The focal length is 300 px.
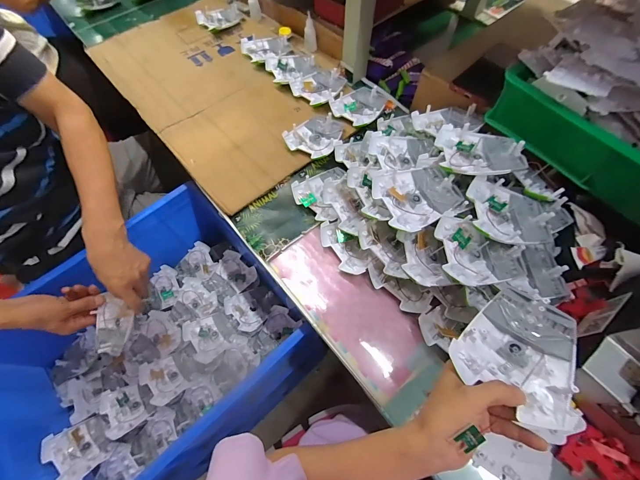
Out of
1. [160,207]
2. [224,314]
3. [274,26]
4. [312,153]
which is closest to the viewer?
[312,153]

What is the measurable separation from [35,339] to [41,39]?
0.93 meters

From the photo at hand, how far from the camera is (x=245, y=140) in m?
0.60

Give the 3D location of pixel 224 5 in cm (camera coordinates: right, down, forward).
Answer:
(-25.3, -62.2, 78.9)

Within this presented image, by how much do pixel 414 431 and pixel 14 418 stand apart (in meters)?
0.72

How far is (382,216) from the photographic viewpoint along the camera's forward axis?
1.381 feet

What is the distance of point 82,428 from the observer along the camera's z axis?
58.0 cm

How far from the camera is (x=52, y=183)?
1.836ft

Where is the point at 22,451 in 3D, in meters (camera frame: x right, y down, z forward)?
(-0.508, 0.361, 0.508)

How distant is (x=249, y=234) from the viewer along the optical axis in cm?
50.1

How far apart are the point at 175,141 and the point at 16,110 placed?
0.766 feet

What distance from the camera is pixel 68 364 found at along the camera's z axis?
2.181ft

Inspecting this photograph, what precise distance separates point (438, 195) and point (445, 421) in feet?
0.89

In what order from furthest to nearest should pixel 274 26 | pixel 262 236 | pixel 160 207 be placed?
pixel 274 26
pixel 160 207
pixel 262 236

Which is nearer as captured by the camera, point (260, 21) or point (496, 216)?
point (496, 216)

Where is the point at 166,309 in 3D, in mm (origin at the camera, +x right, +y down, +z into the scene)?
(-359, 164, 697)

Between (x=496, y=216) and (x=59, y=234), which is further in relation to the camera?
(x=59, y=234)

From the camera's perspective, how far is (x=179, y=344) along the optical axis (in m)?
0.66

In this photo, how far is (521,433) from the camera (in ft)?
0.83

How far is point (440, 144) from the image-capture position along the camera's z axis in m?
0.43

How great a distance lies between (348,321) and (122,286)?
15.33 inches

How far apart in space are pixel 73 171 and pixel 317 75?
1.646 ft

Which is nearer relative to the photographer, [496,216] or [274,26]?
[496,216]
